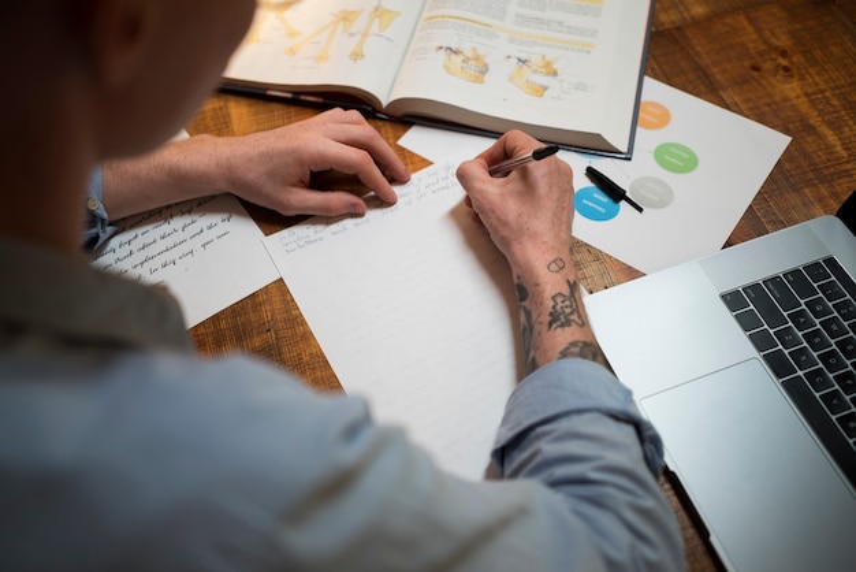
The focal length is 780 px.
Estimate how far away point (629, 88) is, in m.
0.63
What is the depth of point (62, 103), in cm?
31.8
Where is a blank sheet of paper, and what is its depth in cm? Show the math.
Position in the image: (413, 315)
Endpoints: (358, 219), (487, 460)
Size in pixels = √((487 − 358)² + (460 − 219)²) = 273 px
Actual size ≈ 19.0 cm
Depth = focal length × actual size ÷ size in pixels = 780 × 19.0 ÷ 273 = 54.3 cm
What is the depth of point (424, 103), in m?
0.62
